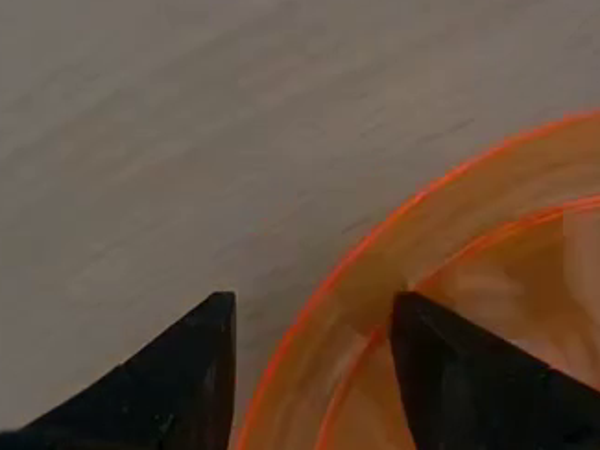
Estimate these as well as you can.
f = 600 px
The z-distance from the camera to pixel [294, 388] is 4.7 inches.
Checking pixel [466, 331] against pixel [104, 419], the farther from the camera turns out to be pixel [466, 331].
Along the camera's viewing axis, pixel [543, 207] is 4.6 inches out.
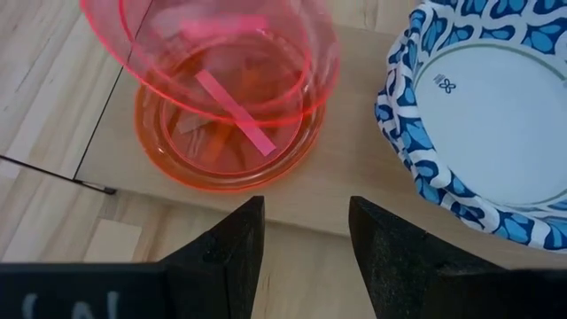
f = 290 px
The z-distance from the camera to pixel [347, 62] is 10.4 inches.
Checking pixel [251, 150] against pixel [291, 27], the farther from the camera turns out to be pixel [291, 27].
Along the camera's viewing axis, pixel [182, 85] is 9.8 inches out.
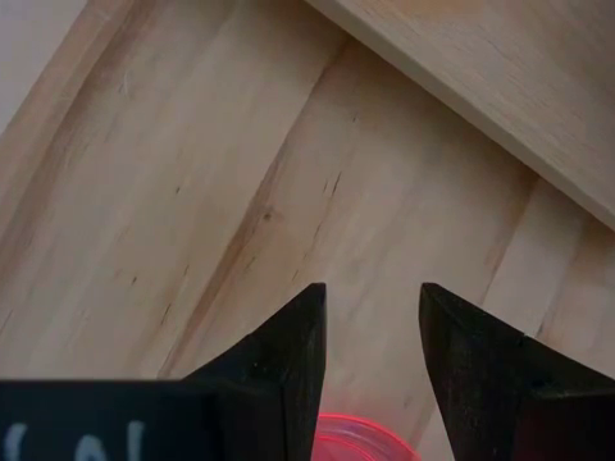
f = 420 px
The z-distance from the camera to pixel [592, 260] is 9.5 inches.
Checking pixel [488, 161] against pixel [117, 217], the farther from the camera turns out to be pixel [488, 161].
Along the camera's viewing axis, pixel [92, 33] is 6.5 inches out.
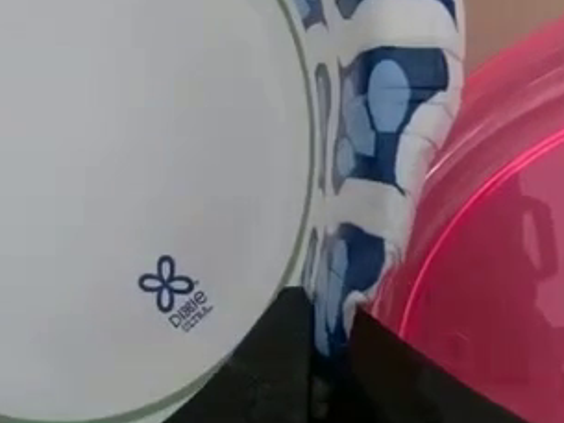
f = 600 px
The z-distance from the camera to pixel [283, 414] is 2.4 inches.
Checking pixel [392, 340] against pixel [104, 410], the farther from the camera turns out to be pixel [104, 410].
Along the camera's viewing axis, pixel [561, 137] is 4.6 inches out.
